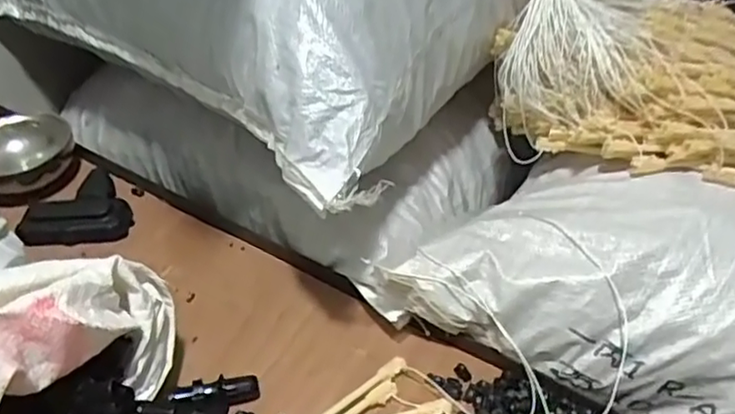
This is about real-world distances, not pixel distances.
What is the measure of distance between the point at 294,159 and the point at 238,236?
20.5 cm

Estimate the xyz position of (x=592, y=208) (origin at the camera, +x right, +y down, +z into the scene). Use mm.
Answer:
(182, 1, 538)

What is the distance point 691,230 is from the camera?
0.503 m

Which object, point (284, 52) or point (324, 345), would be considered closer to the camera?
point (284, 52)

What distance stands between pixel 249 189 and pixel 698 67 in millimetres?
417

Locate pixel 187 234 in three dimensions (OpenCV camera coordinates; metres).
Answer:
(-0.180, 0.027, 0.655)

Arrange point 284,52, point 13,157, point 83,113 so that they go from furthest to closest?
point 83,113, point 13,157, point 284,52

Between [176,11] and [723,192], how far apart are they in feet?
1.520

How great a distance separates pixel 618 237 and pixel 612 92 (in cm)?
14.2

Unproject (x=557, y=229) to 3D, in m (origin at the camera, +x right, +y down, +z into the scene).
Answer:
(0.151, 0.018, 0.525)

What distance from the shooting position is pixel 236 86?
51.0 centimetres

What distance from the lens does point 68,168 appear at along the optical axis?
0.722m

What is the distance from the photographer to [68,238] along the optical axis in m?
0.637

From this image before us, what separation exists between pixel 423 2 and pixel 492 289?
0.229 meters

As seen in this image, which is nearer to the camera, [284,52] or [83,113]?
[284,52]

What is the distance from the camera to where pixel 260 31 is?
0.472m

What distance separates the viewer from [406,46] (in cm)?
50.9

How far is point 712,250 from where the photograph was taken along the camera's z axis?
1.617 feet

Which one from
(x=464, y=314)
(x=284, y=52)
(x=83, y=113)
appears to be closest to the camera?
(x=284, y=52)

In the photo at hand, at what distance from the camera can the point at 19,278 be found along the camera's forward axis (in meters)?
0.399

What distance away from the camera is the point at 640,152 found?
555 millimetres

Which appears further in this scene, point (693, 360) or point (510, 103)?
point (510, 103)

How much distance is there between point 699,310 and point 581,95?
20.5 cm
